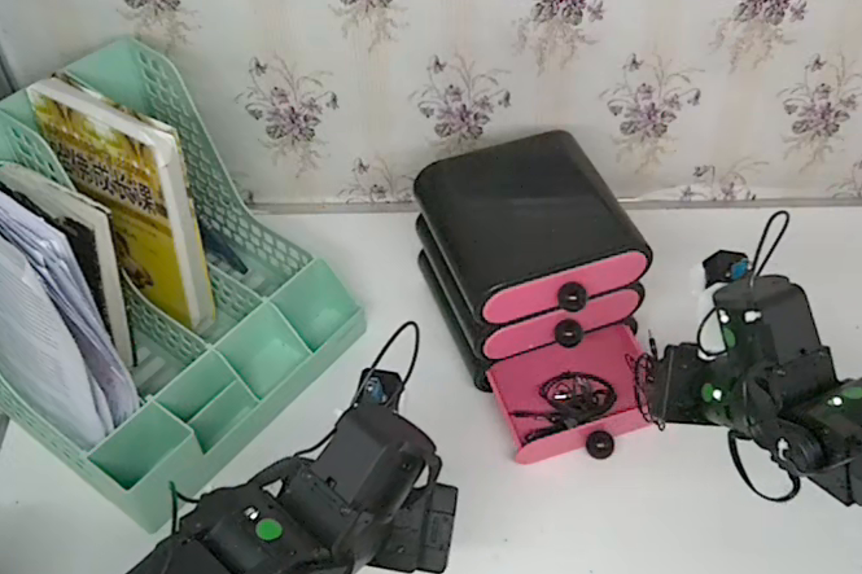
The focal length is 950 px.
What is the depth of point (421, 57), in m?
1.11
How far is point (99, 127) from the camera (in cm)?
92.8
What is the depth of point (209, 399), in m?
0.98
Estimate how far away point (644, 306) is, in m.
1.03
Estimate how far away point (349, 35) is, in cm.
108.6
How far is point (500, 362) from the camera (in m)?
1.01
